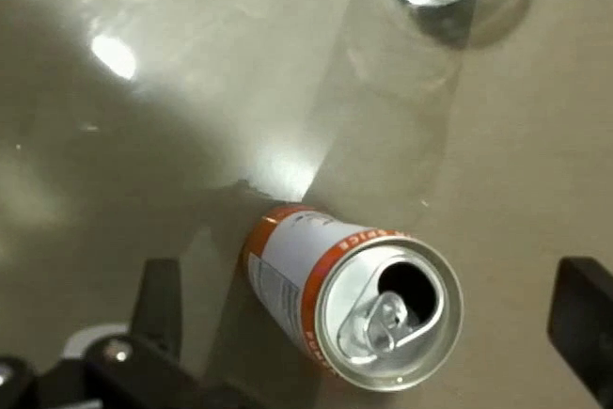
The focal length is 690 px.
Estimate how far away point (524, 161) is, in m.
0.38
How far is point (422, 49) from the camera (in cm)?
36.4
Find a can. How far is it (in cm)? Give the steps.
Location: (353, 297)
Endpoints: (322, 367), (374, 228)
Apparent size = √((374 − 322)² + (367 − 228)²) = 148 px
True size ≈ 5.2 cm
Distance = focal length × true size / apparent size = 690 × 5.2 / 148 = 24.2 cm
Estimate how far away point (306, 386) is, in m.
0.37
